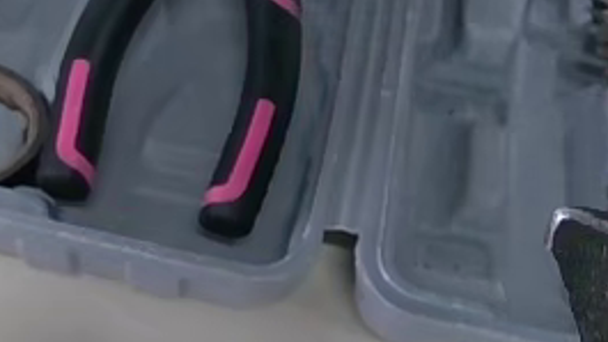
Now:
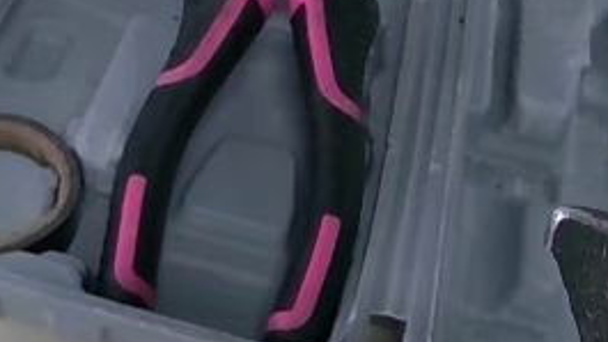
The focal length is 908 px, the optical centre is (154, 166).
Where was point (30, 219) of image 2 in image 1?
[2, 157]
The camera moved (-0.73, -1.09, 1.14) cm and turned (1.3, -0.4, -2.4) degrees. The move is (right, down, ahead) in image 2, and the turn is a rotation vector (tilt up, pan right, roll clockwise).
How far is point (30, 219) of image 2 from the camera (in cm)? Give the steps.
Match in image 1: (2, 157)
Lens distortion: small
Corrected for the turn = (2, 157) rotated by (-1.3, 0.4, 2.4) degrees = (9, 171)
Disparity in y = 171 - 219 = -48 px
Pixels from centre = 171 - 166 = 5 px
Depth = (focal length * move down - pixels from centre * move ahead) / disparity = (908 * (-1.09) - 5 * 1.14) / (-48) = (-989.72 - 5.7) / (-48) = -995.42 / (-48) = 20.7 cm
